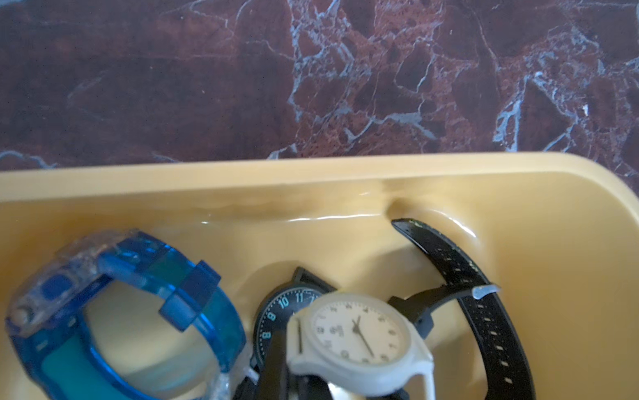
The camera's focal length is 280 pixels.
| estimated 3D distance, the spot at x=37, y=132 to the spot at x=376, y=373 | 150 mm |
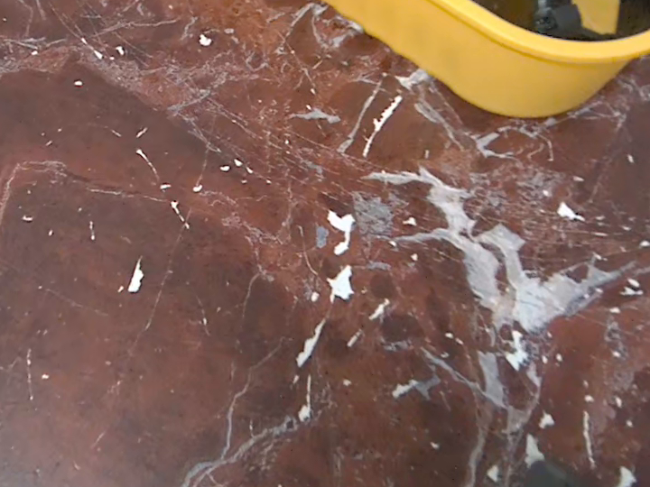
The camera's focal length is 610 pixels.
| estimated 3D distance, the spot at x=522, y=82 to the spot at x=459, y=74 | 27 mm |
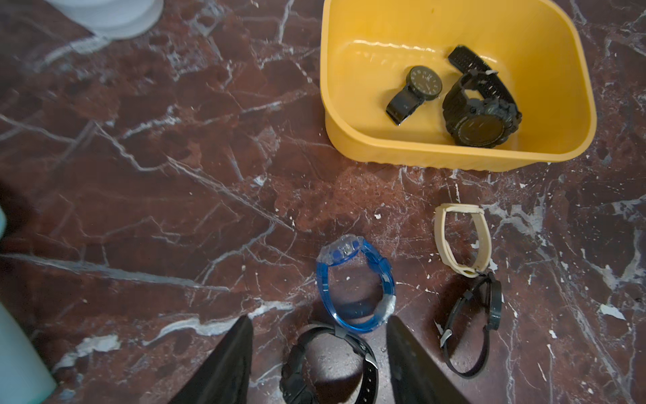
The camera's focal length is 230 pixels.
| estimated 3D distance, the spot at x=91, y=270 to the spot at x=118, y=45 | 215 mm |
